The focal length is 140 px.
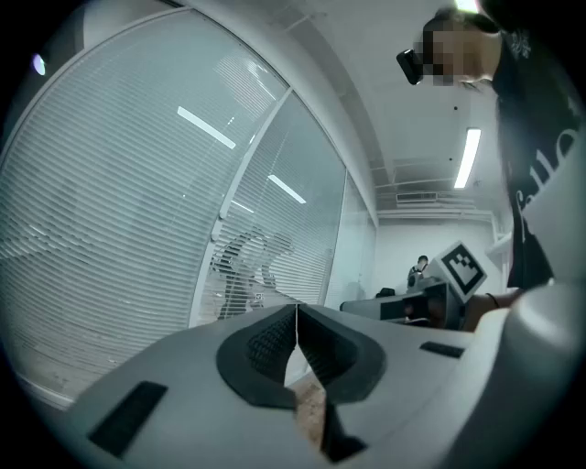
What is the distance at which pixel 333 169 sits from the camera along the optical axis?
1.469 m

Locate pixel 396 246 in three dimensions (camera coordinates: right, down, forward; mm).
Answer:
(2612, 306, 3069)

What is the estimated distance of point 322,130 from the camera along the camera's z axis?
4.292ft

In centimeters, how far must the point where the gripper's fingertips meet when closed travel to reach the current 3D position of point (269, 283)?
80.0

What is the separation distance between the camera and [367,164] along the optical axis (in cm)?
262.1

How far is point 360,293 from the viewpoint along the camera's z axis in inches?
93.51

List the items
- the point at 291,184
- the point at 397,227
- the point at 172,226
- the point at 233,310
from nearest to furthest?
1. the point at 172,226
2. the point at 233,310
3. the point at 291,184
4. the point at 397,227

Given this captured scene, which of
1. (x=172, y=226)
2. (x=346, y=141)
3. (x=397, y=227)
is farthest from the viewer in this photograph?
(x=397, y=227)

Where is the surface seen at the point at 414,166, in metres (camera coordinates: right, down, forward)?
(2.534, -1.450, 2.187)

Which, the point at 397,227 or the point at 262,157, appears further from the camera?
the point at 397,227

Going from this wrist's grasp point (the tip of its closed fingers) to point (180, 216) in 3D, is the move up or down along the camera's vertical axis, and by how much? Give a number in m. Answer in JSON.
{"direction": "up", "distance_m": 0.131}

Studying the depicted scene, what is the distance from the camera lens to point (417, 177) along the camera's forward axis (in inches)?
92.78

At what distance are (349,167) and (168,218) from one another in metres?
2.034

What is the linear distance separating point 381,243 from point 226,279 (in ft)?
12.325

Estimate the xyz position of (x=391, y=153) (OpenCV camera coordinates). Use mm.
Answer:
(1953, -1637, 2197)

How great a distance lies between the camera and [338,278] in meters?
1.581

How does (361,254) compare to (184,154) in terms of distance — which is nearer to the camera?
(184,154)

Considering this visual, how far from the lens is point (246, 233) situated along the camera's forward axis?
732 mm

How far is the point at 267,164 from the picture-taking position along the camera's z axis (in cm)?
81.8

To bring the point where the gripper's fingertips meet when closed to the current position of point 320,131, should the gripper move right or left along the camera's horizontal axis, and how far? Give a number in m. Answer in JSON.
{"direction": "right", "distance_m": 0.284}

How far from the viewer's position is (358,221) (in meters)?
2.110

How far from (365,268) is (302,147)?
8.060ft

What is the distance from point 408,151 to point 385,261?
2.557 metres

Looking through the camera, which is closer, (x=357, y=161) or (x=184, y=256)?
(x=184, y=256)

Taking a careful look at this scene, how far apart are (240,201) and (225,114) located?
1.663 feet

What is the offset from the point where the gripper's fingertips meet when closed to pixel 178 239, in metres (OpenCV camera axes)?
(-0.493, -0.034, 0.370)

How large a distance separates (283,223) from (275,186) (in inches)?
10.05
